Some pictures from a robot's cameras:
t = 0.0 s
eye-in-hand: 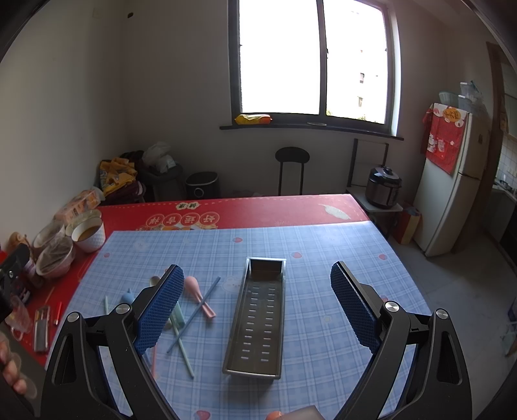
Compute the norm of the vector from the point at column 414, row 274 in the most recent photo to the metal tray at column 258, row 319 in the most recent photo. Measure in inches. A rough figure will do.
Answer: 63 inches
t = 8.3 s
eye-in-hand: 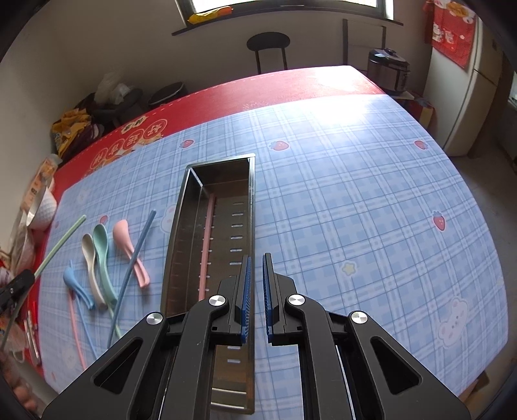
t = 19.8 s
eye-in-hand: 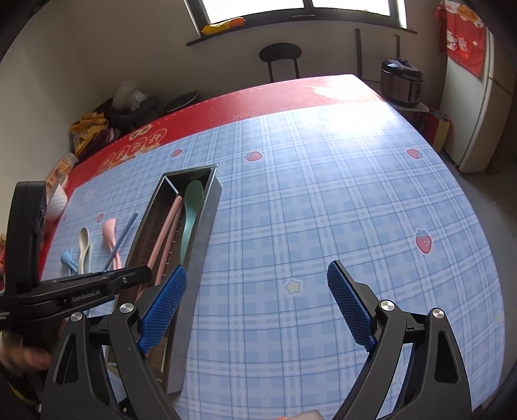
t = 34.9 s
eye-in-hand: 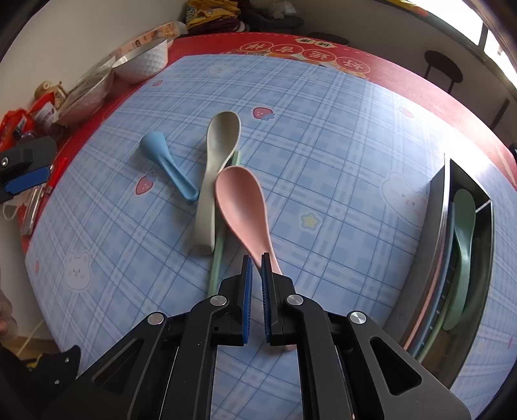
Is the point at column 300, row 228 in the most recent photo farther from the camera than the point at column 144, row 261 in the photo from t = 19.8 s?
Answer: no
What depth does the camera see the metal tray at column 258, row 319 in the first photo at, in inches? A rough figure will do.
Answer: 15 inches
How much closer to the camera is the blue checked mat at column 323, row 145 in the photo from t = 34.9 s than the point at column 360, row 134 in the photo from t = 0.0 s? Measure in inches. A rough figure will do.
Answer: 46 inches
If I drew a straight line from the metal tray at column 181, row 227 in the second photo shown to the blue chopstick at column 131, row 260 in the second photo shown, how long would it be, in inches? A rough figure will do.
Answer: 4 inches
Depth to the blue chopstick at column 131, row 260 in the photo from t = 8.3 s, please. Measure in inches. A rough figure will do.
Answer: 9 inches
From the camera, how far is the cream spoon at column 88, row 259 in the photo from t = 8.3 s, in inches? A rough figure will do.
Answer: 10 inches
